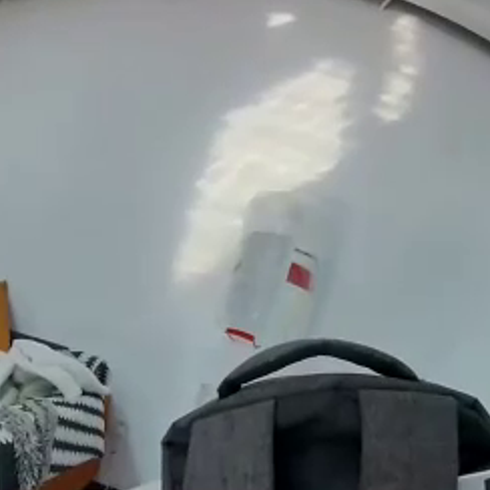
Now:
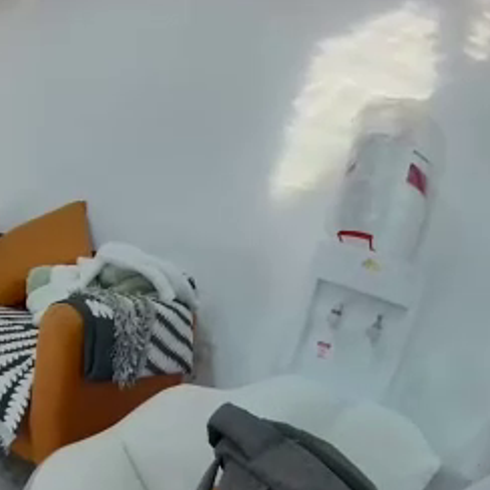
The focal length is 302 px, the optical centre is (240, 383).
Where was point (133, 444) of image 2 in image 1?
out of view
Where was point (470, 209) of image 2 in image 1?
[369, 283]
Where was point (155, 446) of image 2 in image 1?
out of view
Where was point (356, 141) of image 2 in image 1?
[242, 239]
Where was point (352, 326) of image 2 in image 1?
hidden
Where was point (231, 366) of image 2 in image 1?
[142, 444]
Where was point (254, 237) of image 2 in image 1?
[159, 322]
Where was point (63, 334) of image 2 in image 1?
out of view
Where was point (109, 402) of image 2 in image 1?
out of view
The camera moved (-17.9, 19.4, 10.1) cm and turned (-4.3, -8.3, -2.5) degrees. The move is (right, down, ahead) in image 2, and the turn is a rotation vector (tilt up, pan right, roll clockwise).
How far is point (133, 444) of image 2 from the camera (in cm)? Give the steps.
Match in image 1: out of view, so can't triangulate
Depth ≈ 48.1 cm
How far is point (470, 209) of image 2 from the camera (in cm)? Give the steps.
Match in image 1: (369, 283)
Lens distortion: too large to triangulate
Depth ≈ 83.6 cm
